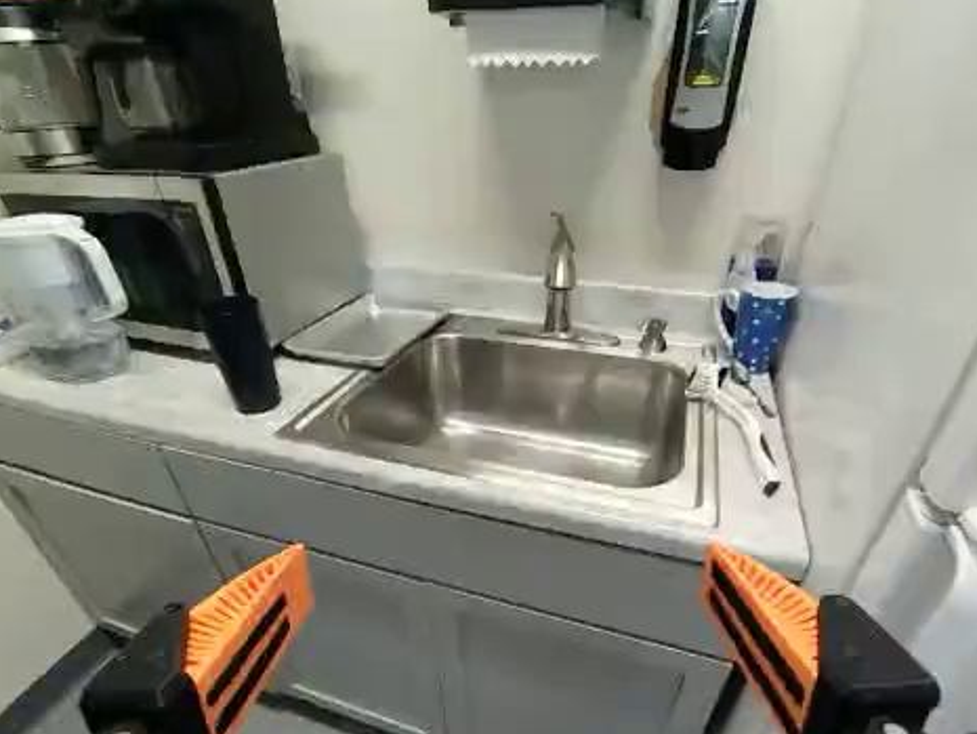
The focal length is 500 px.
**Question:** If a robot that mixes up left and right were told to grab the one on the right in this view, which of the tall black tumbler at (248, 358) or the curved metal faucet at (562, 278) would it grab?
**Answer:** the tall black tumbler

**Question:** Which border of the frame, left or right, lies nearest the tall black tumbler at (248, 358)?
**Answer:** left

